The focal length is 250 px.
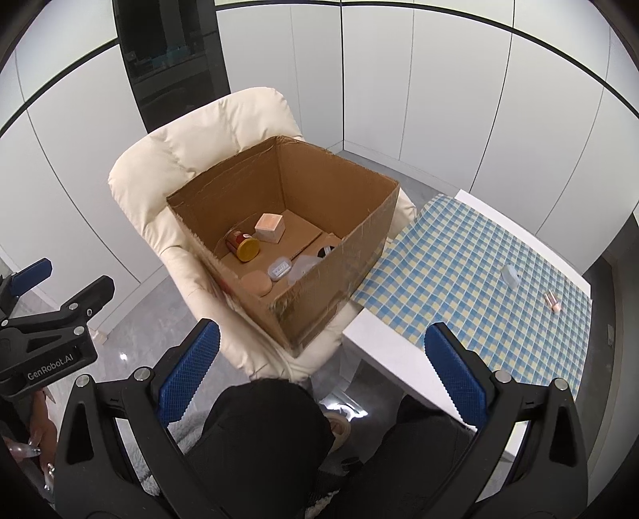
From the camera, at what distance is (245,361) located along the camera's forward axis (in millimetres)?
313

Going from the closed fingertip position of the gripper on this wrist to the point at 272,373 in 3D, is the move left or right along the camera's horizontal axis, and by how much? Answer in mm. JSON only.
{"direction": "left", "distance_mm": 76}

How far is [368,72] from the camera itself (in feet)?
3.56

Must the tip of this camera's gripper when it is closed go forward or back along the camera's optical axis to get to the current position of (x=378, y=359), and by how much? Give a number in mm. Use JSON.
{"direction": "forward", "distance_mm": 239}

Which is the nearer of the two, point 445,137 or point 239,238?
point 239,238

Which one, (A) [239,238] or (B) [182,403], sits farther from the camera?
(A) [239,238]

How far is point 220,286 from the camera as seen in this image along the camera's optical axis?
1.545 ft

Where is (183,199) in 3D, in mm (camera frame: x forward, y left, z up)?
(394, 252, 97)

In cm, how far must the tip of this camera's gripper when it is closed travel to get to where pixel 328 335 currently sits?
34.3

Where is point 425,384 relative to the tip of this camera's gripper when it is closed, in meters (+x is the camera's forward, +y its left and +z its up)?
(0.203, -0.168, -0.178)

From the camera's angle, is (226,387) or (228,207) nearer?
(228,207)

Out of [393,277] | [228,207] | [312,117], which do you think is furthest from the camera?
[312,117]

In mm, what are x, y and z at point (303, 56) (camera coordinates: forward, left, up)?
(931, 85, 964)

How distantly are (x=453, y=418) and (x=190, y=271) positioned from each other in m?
0.52

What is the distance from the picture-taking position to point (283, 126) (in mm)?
589

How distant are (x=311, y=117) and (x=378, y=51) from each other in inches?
21.57

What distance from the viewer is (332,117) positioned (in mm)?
1363

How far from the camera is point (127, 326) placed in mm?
866

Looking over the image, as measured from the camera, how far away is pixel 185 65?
1.914 ft

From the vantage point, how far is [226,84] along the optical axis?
76.2cm

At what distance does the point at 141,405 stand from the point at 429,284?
47.9 centimetres

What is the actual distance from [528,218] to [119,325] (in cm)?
216.2

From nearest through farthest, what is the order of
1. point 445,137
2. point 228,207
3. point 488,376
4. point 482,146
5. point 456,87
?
1. point 488,376
2. point 228,207
3. point 456,87
4. point 482,146
5. point 445,137

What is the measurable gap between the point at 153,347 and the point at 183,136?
853mm

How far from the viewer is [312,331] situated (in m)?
0.40

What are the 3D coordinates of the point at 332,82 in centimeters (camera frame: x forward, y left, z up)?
(117.6, -6.8, 98.4)

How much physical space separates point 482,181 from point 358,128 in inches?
32.37
